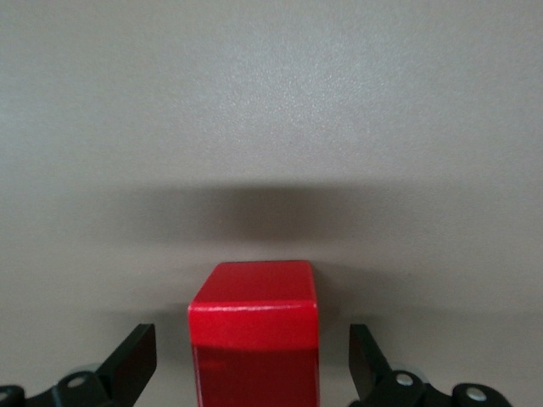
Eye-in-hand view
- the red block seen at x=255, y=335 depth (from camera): 12 cm
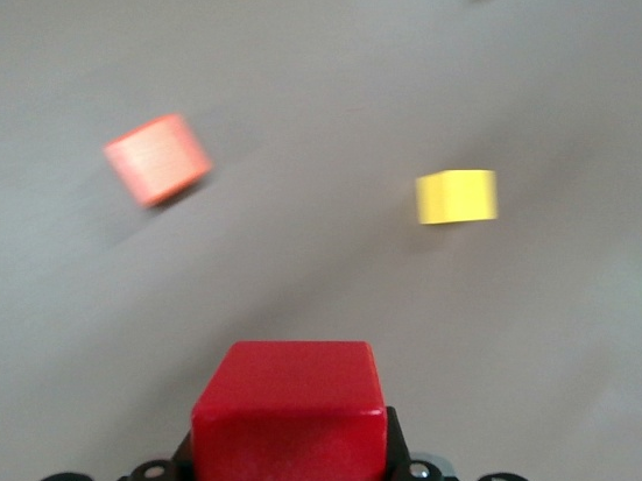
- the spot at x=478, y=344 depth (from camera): 49 cm
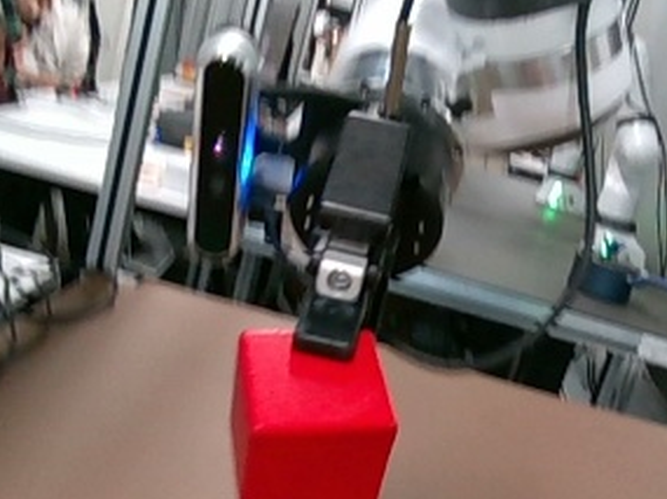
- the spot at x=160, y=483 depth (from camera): 87 cm
